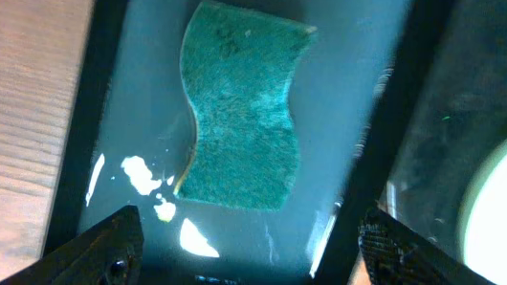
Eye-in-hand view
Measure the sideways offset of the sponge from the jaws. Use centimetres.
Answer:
Left by 0.5 cm.
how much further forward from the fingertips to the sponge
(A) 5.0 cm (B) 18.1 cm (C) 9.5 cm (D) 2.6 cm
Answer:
C
